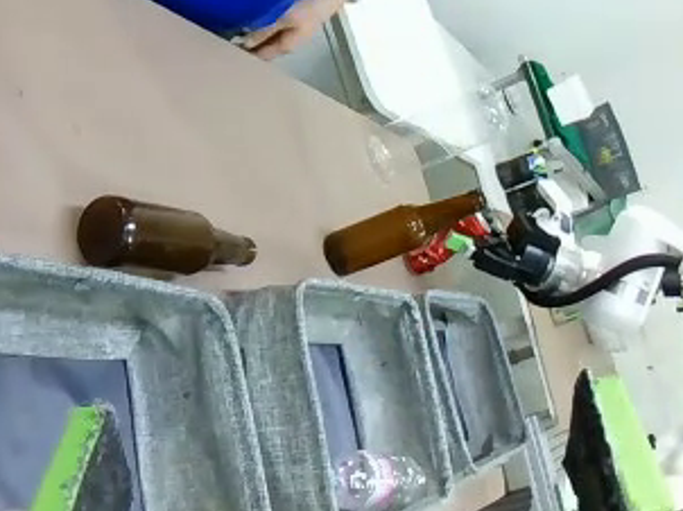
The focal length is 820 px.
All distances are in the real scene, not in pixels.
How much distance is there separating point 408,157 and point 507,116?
107.7cm

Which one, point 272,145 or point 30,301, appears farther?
point 272,145

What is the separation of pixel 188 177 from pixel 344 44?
66.8 cm

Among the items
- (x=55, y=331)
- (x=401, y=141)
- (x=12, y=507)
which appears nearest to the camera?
(x=12, y=507)

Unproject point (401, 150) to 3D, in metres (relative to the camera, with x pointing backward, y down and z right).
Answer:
(-1.323, -0.168, 0.099)

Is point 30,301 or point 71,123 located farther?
point 71,123

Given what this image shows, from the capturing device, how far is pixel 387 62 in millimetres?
1433

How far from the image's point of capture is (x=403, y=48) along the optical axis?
1.553 metres

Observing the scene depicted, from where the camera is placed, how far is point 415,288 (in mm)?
1179

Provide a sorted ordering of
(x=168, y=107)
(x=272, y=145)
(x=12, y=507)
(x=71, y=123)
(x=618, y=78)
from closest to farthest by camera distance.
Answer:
1. (x=12, y=507)
2. (x=71, y=123)
3. (x=168, y=107)
4. (x=272, y=145)
5. (x=618, y=78)

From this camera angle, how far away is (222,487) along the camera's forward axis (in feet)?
1.876

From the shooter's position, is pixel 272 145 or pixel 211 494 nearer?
pixel 211 494

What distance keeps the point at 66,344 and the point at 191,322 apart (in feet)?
0.311

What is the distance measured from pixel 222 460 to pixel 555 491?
62.83 inches

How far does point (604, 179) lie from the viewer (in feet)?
8.589

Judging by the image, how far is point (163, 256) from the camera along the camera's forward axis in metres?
0.613

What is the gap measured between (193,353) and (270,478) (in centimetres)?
11.4

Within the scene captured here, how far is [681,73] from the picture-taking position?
3.606 meters

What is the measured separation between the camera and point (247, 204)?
0.829m

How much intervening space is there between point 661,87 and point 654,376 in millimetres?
1324

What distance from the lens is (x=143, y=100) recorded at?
2.377 feet

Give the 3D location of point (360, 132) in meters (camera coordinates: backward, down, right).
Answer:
(-1.188, -0.178, 0.030)

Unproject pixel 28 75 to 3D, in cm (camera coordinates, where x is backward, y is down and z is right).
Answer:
(-59.4, -13.9, -24.2)
